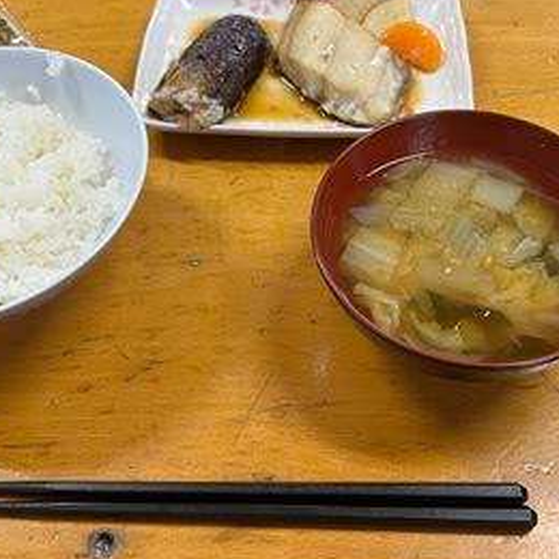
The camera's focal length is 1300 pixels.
[request] Range to the white ceramic plate at (276, 5), in mm? Roughly is fine.
[reply] 647 millimeters
[request] What's the distance to the black chopstick at (259, 514) from the camera position, in mm? Roughly is fine.
[reply] 460 millimeters
[request] How far do you reckon the black chopstick at (259, 514) is from the white ceramic plate at (276, 5), in mm? Roughly is fine.
[reply] 283 millimeters
[request] Work out how far the pair of chopsticks is from the camera's viewpoint. [mm] Roughly is fine.
[reply] 462 millimeters
